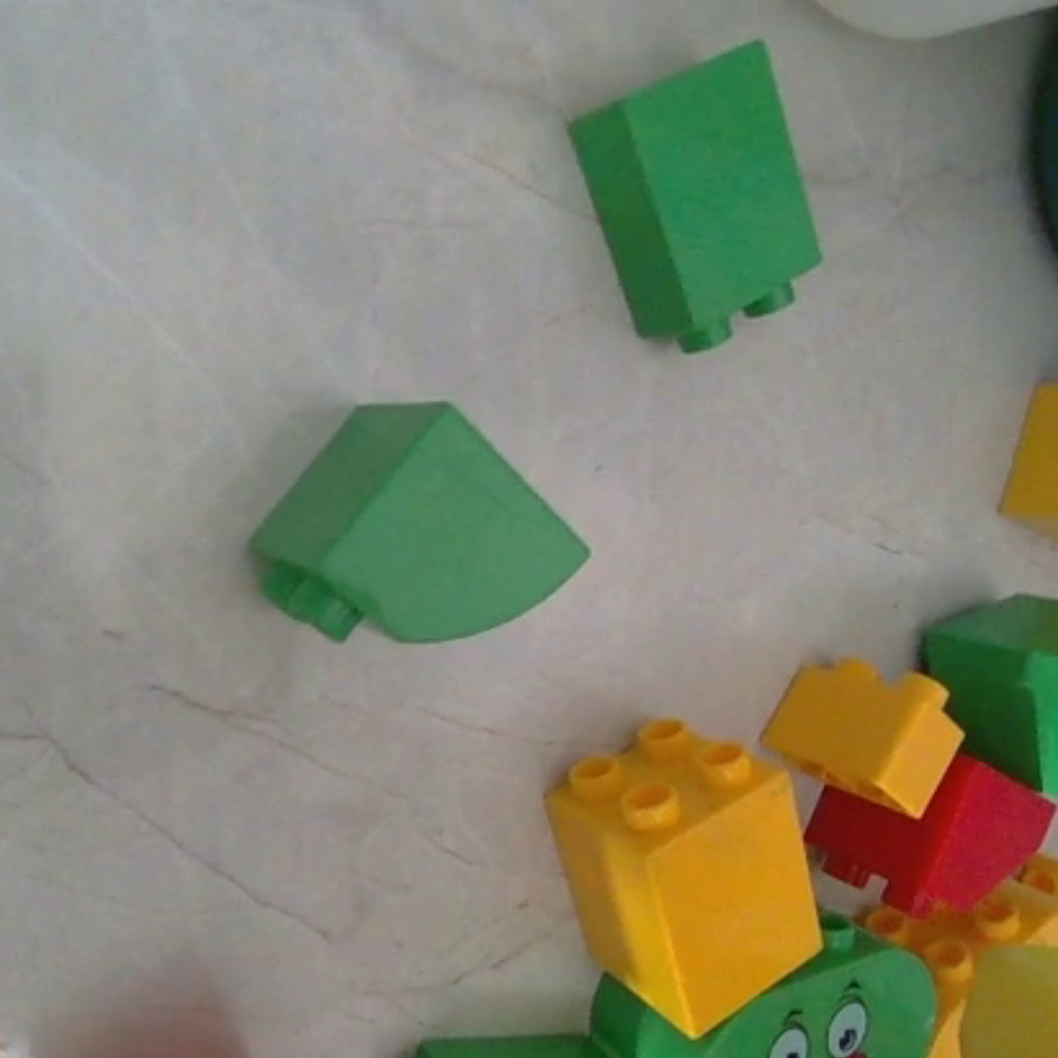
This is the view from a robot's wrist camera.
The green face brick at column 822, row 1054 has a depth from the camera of seven inches.
